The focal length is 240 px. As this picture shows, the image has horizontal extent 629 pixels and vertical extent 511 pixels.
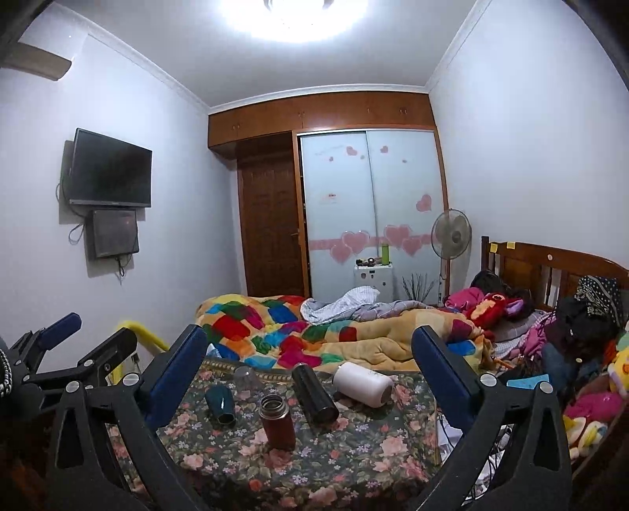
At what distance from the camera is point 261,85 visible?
1952mm

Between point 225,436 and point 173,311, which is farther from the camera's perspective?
point 173,311

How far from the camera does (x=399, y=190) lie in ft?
7.15

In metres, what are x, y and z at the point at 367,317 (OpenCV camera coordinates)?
(0.268, 0.254, 1.026)

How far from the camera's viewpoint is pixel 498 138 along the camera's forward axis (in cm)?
103.9

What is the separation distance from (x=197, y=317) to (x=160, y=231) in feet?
2.92

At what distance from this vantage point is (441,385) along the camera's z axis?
84mm

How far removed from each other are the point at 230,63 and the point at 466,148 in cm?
208.3

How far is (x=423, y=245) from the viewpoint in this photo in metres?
2.20

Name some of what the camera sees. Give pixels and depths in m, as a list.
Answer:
- red-brown flask (278, 421): 0.357 m
- floral-cloth table (354, 464): 0.320 m
- black flask (315, 394): 0.476 m
- white flask (364, 384): 0.473 m
- dark teal cup (221, 404): 0.454 m
- fan (451, 240): 1.679 m

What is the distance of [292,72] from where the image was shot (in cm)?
175.8

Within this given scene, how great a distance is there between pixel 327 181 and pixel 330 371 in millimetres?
1913

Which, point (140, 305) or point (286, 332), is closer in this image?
point (286, 332)

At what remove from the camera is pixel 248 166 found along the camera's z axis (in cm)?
295.1

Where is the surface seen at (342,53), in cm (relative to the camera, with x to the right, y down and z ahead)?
(29.4, -171.2, 146.1)

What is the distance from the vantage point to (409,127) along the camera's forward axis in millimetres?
2043

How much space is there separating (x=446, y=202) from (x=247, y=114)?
7.478 ft

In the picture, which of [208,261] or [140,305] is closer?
[140,305]
